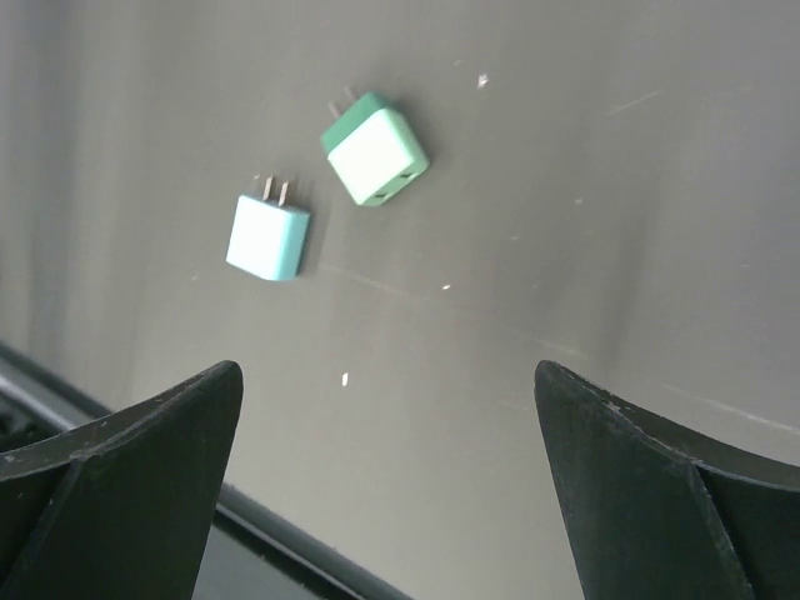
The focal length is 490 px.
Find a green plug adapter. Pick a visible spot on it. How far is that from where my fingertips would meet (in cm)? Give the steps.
Where the fingertips would meet: pixel (387, 370), depth ≈ 14.9 cm
Green plug adapter: pixel (376, 151), depth ≈ 25.0 cm
Forward = object depth - fingertip depth = 25.0 - 14.9 = 10.1 cm
Right of the fingertips ≈ -0.8 cm
Down from the fingertips ≈ -9.8 cm
Straight-line distance = √(forward² + right² + down²) = √(10.1² + (-0.8)² + (-9.8)²) = 14.1 cm
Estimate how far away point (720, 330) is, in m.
0.213
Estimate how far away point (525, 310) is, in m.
0.251
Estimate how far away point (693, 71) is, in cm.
20.7
